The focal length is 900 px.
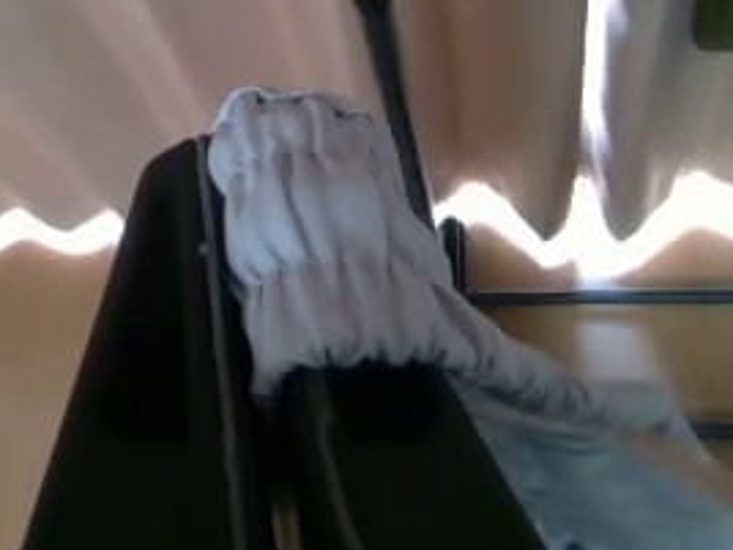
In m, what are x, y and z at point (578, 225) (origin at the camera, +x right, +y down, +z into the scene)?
(0.280, -0.070, 1.326)

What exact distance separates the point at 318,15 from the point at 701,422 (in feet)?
2.289

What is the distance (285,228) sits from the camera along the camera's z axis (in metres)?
0.089

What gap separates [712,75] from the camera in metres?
1.022

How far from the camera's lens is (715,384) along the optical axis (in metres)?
1.234

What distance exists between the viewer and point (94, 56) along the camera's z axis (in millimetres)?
988

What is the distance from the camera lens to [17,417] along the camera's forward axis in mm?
1359

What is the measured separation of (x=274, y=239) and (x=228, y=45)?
931 millimetres

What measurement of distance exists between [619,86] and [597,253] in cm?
36.1

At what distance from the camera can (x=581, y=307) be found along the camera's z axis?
51.03 inches

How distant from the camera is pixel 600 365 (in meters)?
1.262

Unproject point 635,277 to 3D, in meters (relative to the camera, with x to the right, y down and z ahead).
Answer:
(0.344, 0.001, 1.296)

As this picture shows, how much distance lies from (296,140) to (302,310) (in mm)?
24

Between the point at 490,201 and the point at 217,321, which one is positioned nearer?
the point at 217,321

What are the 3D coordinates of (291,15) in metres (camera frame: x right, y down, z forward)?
(-0.082, -0.278, 0.947)

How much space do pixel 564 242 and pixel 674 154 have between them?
0.204m

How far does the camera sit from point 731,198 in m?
1.284

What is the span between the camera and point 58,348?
138.6 centimetres
